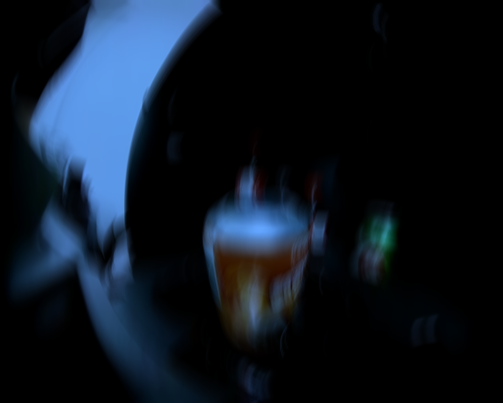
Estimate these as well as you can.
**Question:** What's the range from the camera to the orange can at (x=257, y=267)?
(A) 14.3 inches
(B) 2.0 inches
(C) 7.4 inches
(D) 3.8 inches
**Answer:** (B)

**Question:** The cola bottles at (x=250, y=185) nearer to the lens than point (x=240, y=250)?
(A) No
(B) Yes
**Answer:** (A)

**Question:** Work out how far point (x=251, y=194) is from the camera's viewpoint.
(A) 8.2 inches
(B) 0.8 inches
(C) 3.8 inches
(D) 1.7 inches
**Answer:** (A)

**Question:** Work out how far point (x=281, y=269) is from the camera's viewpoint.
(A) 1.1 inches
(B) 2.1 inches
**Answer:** (B)

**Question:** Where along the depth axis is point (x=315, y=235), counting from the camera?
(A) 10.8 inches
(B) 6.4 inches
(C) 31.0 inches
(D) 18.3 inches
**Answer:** (B)

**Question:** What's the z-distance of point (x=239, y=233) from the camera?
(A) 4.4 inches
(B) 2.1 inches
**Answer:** (B)

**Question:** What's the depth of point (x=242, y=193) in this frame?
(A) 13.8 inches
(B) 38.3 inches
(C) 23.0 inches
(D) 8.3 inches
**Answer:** (D)

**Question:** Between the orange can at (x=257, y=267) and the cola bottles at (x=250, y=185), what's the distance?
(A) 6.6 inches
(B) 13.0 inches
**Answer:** (A)

